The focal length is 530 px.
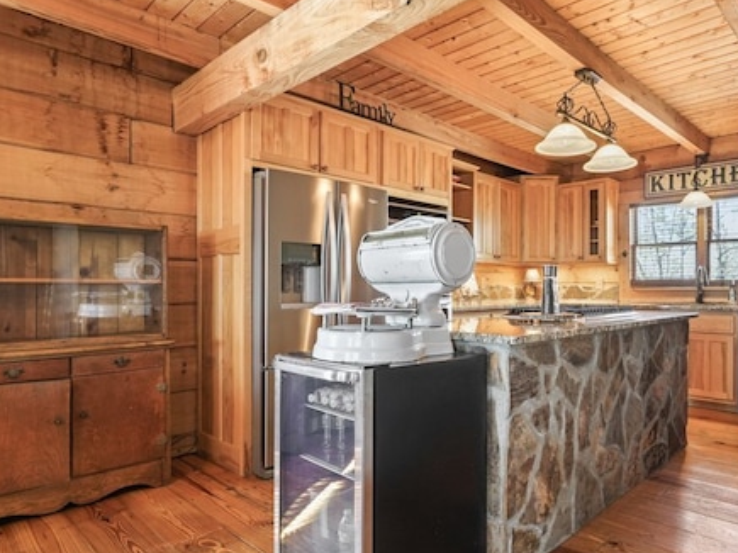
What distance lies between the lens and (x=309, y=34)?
8.25ft

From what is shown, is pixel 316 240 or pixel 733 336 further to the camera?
pixel 733 336

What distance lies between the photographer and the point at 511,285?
6.39 metres

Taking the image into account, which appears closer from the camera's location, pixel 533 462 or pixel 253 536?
pixel 533 462

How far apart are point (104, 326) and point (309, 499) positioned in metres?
2.01

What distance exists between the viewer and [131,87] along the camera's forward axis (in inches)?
140

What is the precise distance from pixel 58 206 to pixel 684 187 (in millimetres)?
5570

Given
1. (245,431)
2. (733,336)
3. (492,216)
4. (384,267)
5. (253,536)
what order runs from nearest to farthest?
(384,267) < (253,536) < (245,431) < (733,336) < (492,216)

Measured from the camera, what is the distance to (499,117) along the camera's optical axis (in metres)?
4.61

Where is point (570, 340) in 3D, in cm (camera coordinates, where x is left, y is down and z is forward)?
(-91, 29, 227)

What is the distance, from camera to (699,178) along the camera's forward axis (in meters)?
5.19

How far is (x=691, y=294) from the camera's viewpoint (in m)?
5.25

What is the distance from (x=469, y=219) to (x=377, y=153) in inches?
75.6

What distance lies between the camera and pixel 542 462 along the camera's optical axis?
2120 mm

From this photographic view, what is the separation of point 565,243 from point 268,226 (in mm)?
4014

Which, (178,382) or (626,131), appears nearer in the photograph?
(178,382)

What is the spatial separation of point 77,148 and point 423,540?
296 cm

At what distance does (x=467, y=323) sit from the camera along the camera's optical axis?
2.60 m

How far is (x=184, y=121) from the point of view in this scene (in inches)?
140

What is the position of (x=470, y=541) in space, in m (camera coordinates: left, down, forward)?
(-0.40, 1.02, 1.96)

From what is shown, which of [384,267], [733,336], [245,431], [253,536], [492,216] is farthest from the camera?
[492,216]

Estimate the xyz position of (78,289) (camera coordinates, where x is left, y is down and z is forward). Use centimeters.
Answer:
(170, 8, 335)

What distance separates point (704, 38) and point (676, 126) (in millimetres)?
1489
